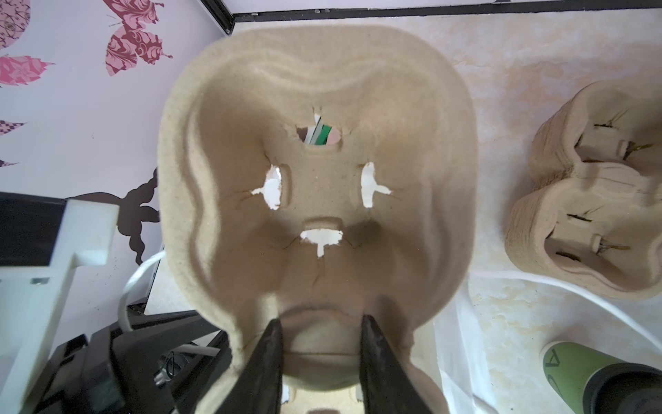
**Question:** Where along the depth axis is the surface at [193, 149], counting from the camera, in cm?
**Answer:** 8.0cm

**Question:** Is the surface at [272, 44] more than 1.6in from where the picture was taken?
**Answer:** yes

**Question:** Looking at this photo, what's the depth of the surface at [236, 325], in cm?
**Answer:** 8.9cm

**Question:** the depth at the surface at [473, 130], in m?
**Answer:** 0.073m

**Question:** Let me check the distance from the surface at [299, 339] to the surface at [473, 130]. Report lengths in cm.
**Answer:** 9.3cm

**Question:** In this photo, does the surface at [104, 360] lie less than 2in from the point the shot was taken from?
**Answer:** no

